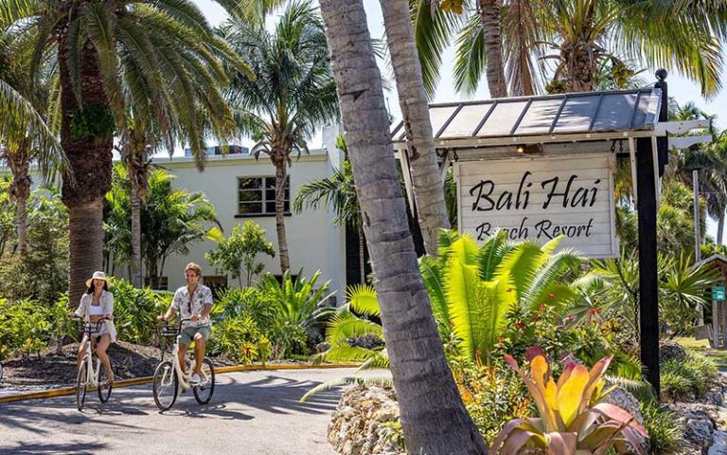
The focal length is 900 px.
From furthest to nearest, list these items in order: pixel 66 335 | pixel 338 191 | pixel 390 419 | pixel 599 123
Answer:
pixel 338 191 → pixel 66 335 → pixel 599 123 → pixel 390 419

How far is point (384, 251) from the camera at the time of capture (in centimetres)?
630

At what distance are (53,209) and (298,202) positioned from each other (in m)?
9.00

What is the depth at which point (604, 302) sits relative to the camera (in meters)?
12.8

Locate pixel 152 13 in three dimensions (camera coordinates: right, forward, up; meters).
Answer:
(-4.48, 19.06, 4.54)

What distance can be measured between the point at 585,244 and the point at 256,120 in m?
23.7

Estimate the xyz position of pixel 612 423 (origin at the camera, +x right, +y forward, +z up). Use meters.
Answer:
(1.74, 6.26, -1.36)

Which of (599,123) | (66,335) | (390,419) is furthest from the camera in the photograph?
(66,335)

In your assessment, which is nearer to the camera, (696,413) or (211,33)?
(696,413)

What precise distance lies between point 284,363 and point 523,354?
12290mm

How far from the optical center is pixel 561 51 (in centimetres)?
1891

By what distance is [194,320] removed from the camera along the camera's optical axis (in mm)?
11438

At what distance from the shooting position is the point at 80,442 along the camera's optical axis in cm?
891

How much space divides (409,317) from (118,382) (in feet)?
32.5

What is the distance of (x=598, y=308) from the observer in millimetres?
12211

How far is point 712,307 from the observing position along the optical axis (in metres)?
33.1

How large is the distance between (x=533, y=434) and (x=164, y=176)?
2941 cm

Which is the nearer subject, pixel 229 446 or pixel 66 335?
pixel 229 446

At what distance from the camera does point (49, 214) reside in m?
31.9

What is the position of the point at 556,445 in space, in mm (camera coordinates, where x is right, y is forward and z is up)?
(1294, 6027, -1466)

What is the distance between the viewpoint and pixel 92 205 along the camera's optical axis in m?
18.5

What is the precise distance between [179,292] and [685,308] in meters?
9.96

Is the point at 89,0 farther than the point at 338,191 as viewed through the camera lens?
No
